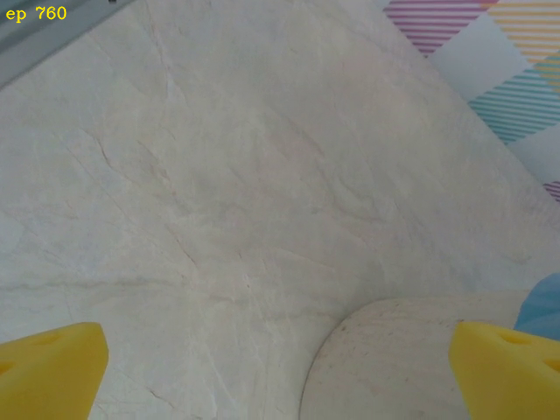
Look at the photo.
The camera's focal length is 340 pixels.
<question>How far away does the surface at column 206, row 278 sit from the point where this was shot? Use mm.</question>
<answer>286mm.</answer>
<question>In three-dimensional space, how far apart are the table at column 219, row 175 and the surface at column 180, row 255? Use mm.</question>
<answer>79mm.</answer>
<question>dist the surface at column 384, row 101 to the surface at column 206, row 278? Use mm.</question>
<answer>290mm.</answer>
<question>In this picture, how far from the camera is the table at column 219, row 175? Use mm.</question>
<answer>309mm.</answer>
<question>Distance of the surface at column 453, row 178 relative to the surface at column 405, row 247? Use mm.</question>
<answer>125mm.</answer>
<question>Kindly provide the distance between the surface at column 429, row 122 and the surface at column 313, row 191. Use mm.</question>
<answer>201mm.</answer>
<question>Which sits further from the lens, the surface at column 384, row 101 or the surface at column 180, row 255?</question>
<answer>The surface at column 384, row 101.</answer>
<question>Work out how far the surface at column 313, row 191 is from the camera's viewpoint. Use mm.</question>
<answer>344mm.</answer>
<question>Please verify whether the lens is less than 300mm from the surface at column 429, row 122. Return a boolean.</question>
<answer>False</answer>
